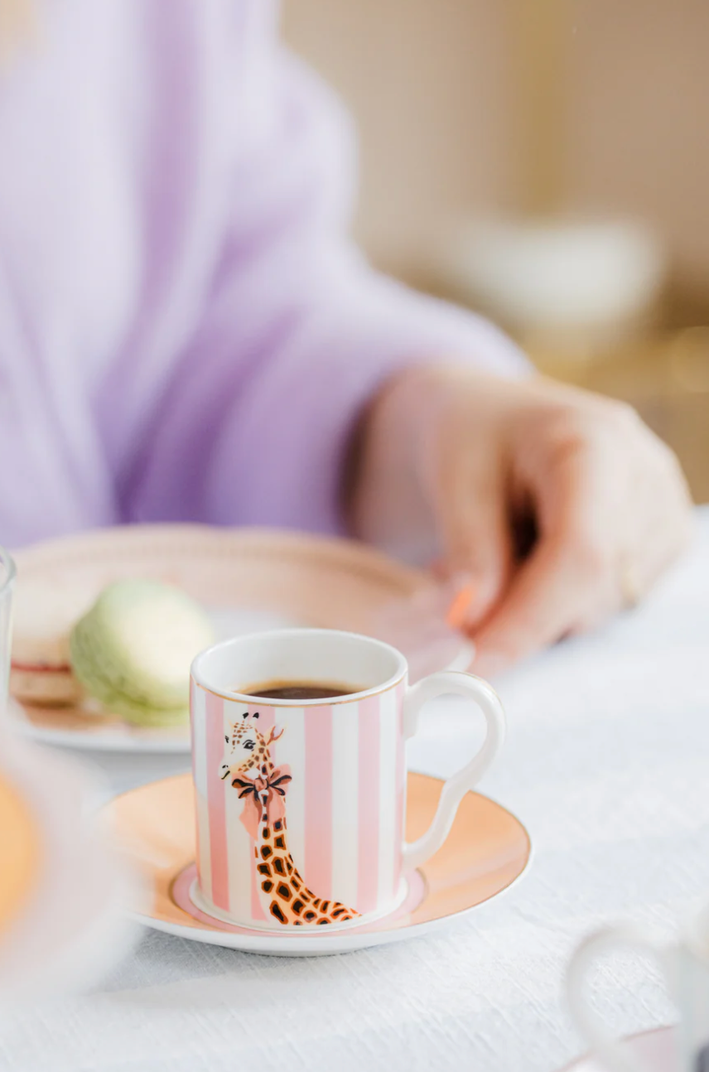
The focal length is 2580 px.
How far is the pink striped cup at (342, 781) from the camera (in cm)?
66.8
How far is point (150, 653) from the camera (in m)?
0.814
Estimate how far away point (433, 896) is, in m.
0.696
